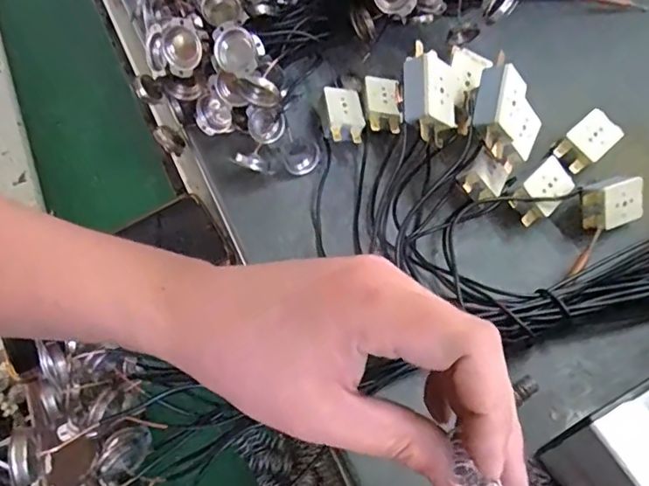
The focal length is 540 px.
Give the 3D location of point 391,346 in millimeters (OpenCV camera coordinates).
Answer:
(21, 33, 172)

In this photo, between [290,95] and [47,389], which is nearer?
[47,389]

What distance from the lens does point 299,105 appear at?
434 mm

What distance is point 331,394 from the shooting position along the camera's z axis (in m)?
0.182

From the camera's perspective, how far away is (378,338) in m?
0.172

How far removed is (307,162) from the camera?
404mm

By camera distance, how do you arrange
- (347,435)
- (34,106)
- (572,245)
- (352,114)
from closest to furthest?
(347,435), (572,245), (352,114), (34,106)

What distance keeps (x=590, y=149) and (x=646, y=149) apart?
0.044 meters

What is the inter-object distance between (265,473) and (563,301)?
20.1 centimetres

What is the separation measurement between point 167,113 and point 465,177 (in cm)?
27.2

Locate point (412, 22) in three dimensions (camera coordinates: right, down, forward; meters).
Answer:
(0.073, -0.184, 0.448)

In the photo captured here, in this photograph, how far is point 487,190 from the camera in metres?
0.360

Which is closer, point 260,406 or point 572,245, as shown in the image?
point 260,406

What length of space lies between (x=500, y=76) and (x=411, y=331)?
0.674ft

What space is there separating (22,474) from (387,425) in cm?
16.9

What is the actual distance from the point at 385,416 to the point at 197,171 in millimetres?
310

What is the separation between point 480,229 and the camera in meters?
0.367

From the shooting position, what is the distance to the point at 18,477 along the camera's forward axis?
9.35 inches

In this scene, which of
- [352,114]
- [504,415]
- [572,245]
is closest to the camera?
[504,415]

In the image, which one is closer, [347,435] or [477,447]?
[477,447]

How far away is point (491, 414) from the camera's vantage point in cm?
16.3

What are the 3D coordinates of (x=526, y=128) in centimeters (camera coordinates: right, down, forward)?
(13.3, -7.6, 35.4)

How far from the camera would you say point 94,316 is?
0.213 metres
